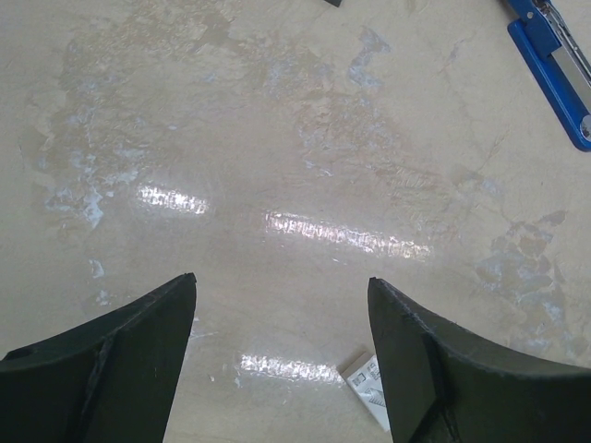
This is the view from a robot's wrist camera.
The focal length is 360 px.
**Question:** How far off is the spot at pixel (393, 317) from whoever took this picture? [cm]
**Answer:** Roughly 10.9 cm.

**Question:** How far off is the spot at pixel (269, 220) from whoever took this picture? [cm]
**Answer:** Roughly 29.6 cm.

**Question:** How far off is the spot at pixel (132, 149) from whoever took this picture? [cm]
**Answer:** Roughly 28.1 cm.

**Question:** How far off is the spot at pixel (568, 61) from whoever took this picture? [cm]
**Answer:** Roughly 34.0 cm.

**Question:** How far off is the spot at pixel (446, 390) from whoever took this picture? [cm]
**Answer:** Roughly 7.2 cm.

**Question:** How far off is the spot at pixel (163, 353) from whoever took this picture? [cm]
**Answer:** Roughly 11.0 cm.

